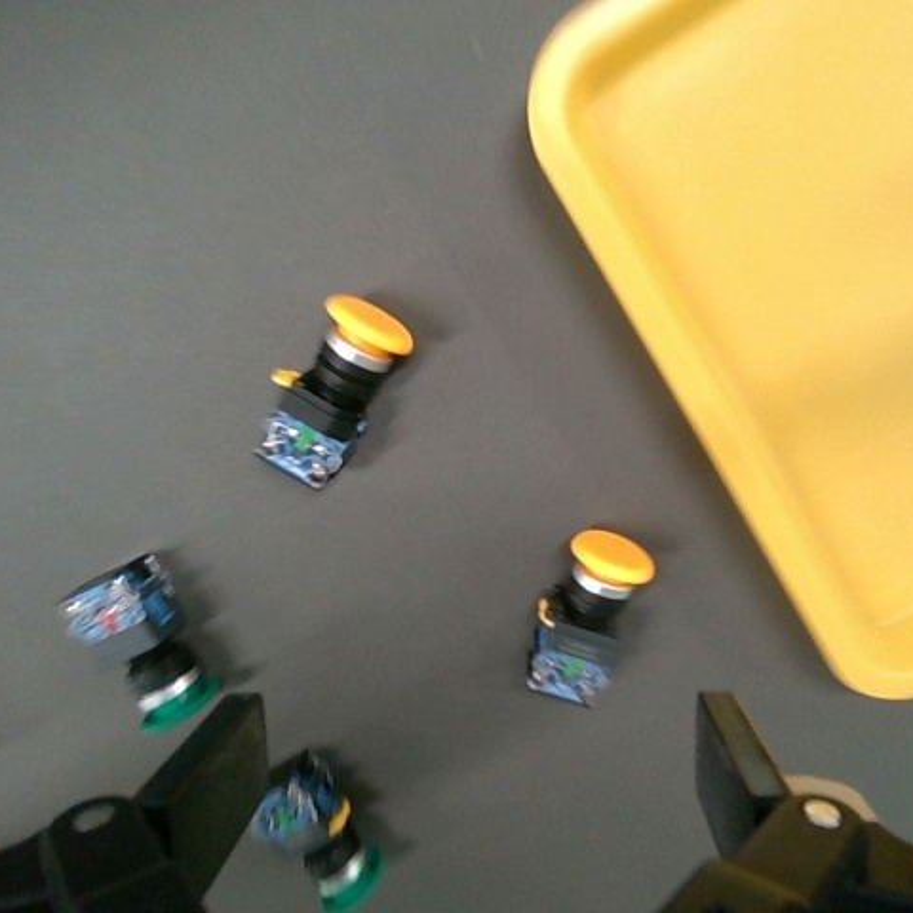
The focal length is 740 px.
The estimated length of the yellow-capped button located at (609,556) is 3.9 cm.
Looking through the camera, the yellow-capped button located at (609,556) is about 33.7 cm away.
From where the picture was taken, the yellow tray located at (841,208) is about 31.1 cm away.
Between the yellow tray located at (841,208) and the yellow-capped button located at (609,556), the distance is 18.1 cm.
